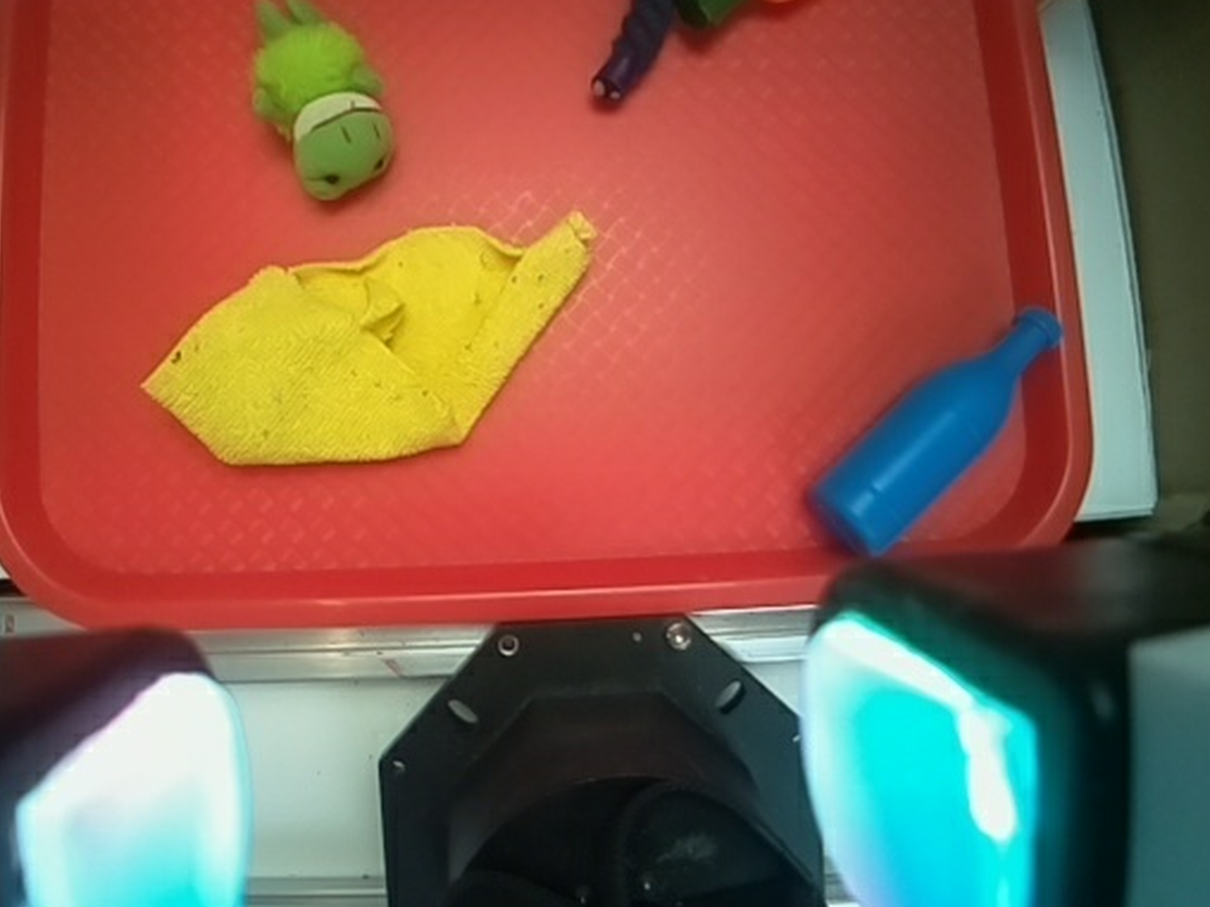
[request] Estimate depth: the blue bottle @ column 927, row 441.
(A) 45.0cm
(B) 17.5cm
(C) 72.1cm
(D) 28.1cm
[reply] (D)
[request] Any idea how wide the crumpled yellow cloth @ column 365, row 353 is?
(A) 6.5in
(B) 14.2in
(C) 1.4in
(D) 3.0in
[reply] (D)
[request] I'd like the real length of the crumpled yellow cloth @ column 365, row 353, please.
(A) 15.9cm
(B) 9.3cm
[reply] (A)
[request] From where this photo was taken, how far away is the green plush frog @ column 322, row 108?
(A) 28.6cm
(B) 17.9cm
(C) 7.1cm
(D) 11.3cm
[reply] (A)
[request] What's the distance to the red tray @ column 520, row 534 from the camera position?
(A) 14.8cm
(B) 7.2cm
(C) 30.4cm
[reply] (C)
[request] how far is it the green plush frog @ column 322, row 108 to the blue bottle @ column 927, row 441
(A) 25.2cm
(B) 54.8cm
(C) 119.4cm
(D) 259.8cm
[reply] (A)
